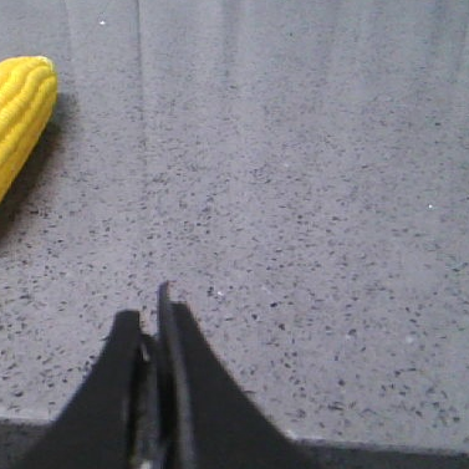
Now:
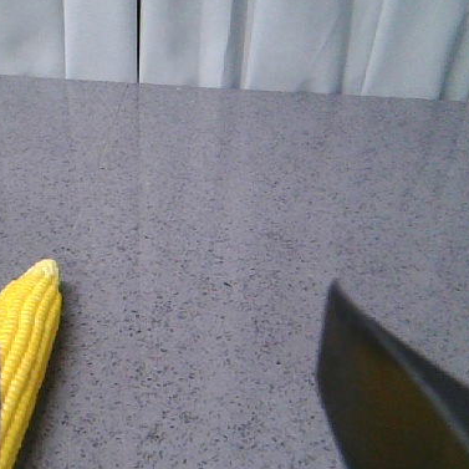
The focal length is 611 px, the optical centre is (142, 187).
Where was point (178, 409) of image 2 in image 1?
[184, 163]
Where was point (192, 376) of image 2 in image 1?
[198, 143]
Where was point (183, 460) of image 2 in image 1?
[191, 194]
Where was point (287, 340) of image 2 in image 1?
[300, 116]
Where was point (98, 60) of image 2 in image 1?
out of view
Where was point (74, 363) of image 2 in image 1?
[72, 140]
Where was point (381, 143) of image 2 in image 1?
out of view
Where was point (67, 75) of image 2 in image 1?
out of view
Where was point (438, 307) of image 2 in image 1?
[460, 90]
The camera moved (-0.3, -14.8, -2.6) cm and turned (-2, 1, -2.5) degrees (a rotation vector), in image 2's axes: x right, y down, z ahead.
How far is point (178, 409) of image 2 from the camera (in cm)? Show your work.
Match in image 1: (184, 163)
Lens distortion: small
Without the rotation = (184, 163) rotated by (2, -1, 2.5) degrees = (175, 143)
Disparity in y = 143 − 409 = -266 px
Pixels from centre = 143 − 187 = -44 px
Depth = (focal length × move down − pixels from centre × move ahead) ÷ disparity = (611 × (-14.8) − (-44) × (-2.6)) ÷ (-266) = (-9042.8 − 114.4) ÷ (-266) = -9157.2 ÷ (-266) = 34.4 cm
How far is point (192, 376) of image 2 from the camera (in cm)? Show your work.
Match in image 1: (198, 143)
Lens distortion: small
Without the rotation = (198, 143) rotated by (2, -1, 2.5) degrees = (190, 124)
Disparity in y = 124 − 376 = -252 px
Pixels from centre = 124 − 187 = -63 px
Depth = (focal length × move down − pixels from centre × move ahead) ÷ disparity = (611 × (-14.8) − (-63) × (-2.6)) ÷ (-252) = (-9042.8 − 163.8) ÷ (-252) = -9206.6 ÷ (-252) = 36.5 cm
